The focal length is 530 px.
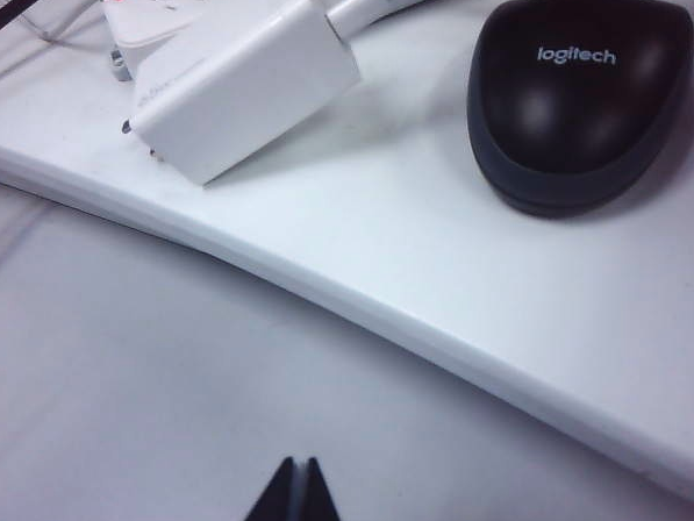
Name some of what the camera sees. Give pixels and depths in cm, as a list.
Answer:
- charger (250, 83): 15.7 cm
- socket (145, 25): 20.8 cm

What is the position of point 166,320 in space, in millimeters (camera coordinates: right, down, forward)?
(-73, 24, 216)

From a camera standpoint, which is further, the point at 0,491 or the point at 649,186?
the point at 0,491

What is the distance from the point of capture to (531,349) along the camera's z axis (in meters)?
0.13

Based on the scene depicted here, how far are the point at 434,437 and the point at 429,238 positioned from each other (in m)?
0.07

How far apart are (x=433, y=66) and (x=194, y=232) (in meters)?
0.12

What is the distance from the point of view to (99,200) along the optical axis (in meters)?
0.20

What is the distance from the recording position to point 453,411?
0.17 meters

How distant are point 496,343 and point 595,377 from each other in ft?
0.07

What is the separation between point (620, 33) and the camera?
0.14 m

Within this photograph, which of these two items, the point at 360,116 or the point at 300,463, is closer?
the point at 300,463

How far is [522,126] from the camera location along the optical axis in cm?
14.3

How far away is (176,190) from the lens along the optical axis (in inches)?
7.28

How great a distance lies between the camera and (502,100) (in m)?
0.15

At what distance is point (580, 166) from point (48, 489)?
193 mm

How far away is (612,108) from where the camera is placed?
0.449 feet

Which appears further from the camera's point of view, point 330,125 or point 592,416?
point 330,125

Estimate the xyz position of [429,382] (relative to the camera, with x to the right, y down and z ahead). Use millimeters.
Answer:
(29, 42, 182)
